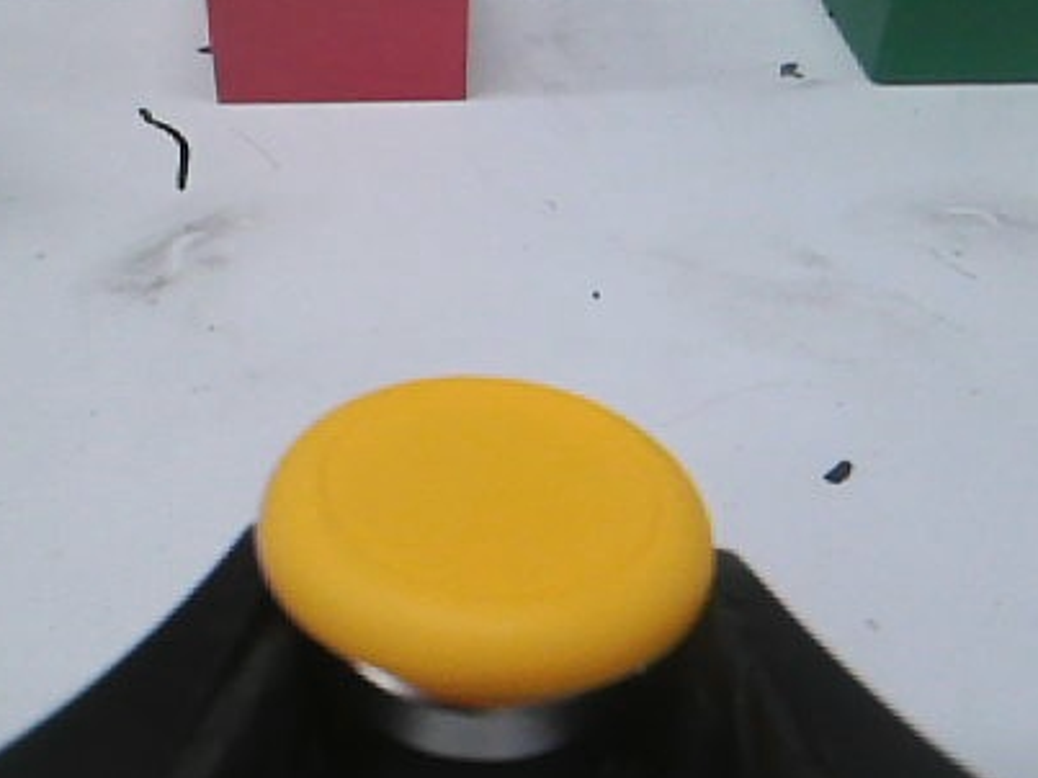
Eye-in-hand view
**How wide is the button from the gripper's point of view?
[1] 37 mm [2] 17 mm [3] 8 mm [4] 81 mm**
1

**If I'm looking through this camera, how far away is the button?
[1] 54 mm [2] 186 mm [3] 100 mm [4] 347 mm**
3

